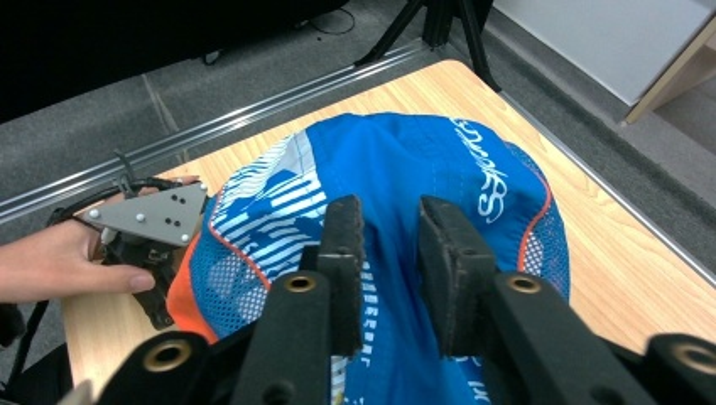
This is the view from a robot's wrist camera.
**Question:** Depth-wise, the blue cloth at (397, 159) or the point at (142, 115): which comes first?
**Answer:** the blue cloth at (397, 159)

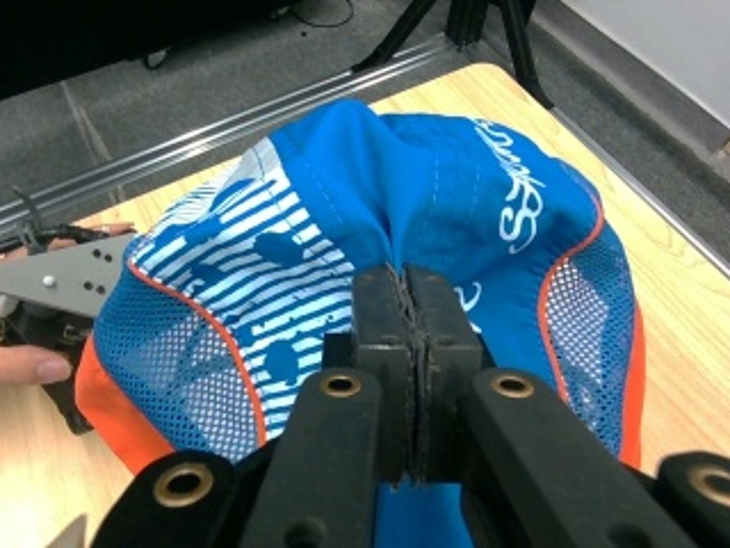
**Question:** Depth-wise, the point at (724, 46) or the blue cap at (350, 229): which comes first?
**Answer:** the blue cap at (350, 229)

